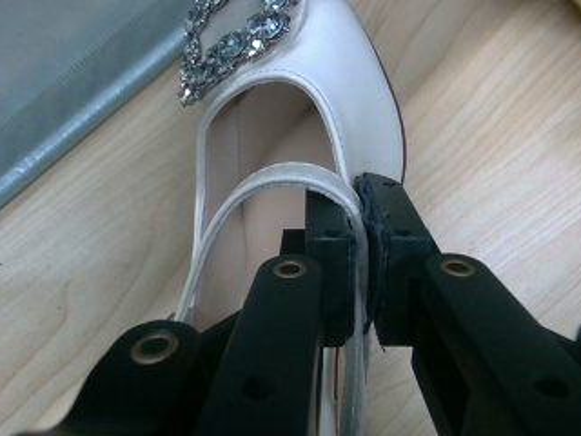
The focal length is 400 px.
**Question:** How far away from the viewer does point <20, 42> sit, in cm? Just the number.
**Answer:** 19.8

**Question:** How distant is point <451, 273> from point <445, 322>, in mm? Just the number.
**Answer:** 12

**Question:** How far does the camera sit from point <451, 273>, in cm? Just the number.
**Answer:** 7.4

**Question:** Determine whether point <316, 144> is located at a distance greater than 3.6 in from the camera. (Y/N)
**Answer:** Y

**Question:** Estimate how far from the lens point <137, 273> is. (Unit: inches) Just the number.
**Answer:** 7.3

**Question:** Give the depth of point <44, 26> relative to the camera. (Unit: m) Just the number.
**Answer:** 0.198

